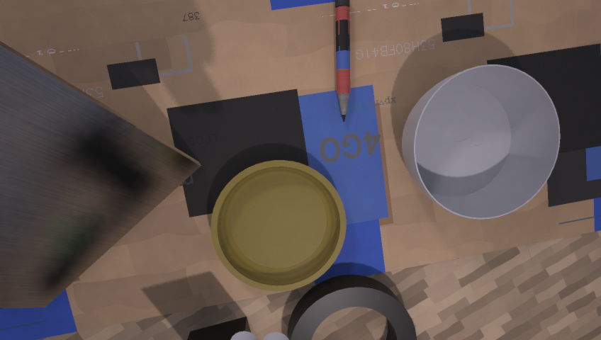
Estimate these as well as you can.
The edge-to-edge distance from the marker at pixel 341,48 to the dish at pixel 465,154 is 49 millimeters.
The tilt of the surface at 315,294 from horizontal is 90 degrees.
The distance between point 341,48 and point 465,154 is 142 millimeters.
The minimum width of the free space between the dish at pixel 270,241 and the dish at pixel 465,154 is 59 millimeters.
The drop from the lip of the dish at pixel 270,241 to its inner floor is 14 millimeters.
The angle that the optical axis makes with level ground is 81 degrees.
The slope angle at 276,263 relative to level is 0 degrees.
